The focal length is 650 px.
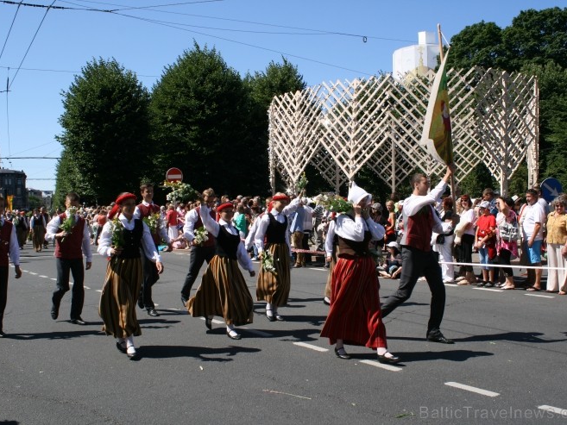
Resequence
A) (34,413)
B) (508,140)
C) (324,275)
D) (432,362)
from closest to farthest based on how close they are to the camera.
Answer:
(34,413) → (432,362) → (324,275) → (508,140)

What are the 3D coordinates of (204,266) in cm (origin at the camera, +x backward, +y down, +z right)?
(-1697, 142, -208)

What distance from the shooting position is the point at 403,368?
21.4 ft

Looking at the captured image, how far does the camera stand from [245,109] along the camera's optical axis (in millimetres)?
35505

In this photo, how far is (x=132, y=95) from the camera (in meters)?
35.0

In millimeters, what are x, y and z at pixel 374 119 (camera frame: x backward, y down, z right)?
(-24403, -3520, 3422)

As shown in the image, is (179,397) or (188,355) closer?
(179,397)

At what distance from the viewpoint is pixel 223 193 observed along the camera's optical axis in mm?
35554

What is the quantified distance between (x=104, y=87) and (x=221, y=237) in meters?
28.6

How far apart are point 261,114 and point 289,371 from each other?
100ft

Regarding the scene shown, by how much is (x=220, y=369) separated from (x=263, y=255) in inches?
114

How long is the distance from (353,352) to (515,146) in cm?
1657

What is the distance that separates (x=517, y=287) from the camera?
1250cm

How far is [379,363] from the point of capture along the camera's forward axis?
22.1 feet

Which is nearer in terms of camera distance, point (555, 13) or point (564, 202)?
point (564, 202)

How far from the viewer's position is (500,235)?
12.6 meters

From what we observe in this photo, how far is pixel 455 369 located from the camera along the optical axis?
6.44 metres

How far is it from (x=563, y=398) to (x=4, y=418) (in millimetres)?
4665

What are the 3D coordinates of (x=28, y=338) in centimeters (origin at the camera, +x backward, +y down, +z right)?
(-854, 165, -335)

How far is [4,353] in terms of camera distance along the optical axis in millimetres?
7688

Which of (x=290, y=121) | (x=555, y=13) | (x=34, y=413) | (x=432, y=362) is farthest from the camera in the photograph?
(x=555, y=13)

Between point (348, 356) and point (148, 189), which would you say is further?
point (148, 189)

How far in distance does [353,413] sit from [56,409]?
8.24 ft
